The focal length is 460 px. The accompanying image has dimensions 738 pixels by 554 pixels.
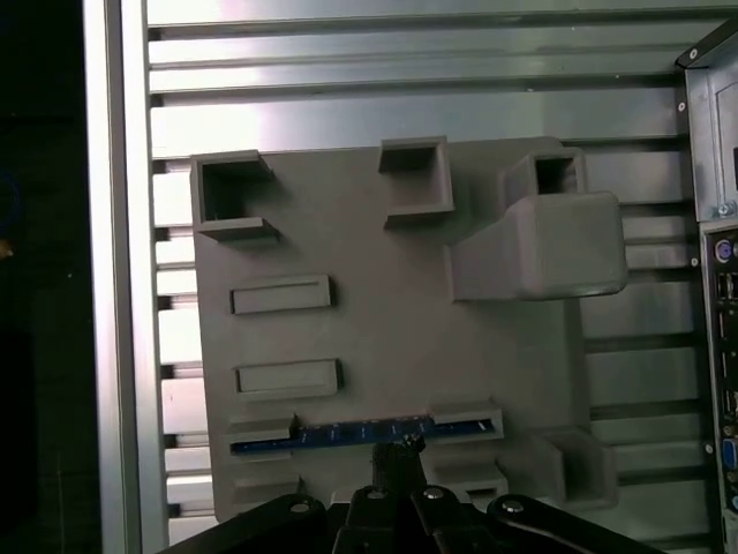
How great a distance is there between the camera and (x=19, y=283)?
1071mm

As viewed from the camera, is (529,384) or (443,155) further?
(529,384)

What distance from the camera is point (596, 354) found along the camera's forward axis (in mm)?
270

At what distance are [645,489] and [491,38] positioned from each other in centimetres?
28.5

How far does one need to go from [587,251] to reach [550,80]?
197mm

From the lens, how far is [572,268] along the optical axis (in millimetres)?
123

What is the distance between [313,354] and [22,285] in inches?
44.55

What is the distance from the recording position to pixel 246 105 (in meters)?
0.27

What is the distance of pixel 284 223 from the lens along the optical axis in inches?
10.24

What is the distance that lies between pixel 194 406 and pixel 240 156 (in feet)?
0.47

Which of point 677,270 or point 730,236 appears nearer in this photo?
point 730,236

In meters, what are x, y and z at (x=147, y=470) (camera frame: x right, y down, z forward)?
(-0.127, 0.108, 0.261)

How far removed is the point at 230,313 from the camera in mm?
255

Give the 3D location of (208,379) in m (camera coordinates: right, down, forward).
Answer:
(-0.090, 0.054, 0.257)

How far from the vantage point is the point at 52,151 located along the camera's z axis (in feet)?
3.54

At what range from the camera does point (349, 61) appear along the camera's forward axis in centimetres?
27.1

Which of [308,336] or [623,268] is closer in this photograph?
[623,268]
